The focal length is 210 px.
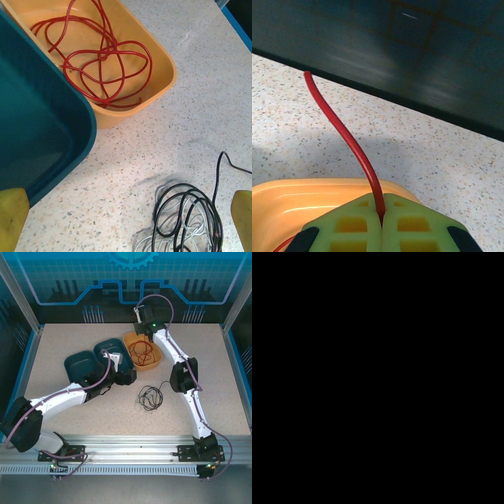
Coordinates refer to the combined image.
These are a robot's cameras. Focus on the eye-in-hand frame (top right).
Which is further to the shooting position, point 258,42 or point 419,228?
point 258,42

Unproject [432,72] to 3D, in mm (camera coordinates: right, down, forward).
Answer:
(59, -57, 220)

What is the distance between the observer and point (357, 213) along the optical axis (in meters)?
0.072

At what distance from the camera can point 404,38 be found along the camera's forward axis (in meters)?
0.196

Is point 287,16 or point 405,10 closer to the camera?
point 405,10

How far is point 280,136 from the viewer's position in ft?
0.771

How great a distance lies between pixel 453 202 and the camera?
229mm

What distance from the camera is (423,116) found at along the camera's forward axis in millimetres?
272

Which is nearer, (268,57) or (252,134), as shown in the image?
(252,134)

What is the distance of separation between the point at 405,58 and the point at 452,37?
0.051 meters

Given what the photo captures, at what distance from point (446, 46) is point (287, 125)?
19.2 cm

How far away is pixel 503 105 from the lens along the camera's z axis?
22.9cm

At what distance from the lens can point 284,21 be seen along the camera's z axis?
8.73 inches

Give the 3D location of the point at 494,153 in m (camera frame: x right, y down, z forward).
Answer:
(0.151, 0.036, 0.263)

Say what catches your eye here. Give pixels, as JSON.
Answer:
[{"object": "red cable", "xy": [342, 126]}]

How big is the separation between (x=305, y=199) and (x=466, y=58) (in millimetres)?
202

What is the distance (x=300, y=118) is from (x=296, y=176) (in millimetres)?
69

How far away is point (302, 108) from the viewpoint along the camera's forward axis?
0.253 m
